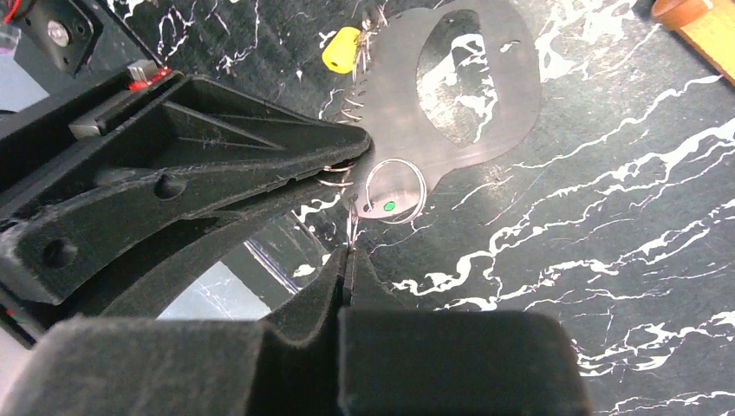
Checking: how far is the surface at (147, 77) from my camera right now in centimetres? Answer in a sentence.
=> The camera is 15 cm from the surface at (147, 77).
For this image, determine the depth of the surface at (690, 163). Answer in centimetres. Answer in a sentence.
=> It's 24 cm away.
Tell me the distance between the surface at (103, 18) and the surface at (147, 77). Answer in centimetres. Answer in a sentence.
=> They're about 23 cm apart.
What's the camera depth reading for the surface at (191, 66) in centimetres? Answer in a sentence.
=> It's roughly 31 cm from the lens.
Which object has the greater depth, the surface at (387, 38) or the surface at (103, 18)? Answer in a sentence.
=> The surface at (103, 18) lies farther out.
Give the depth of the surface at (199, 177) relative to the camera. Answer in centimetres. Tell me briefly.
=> About 12 cm.
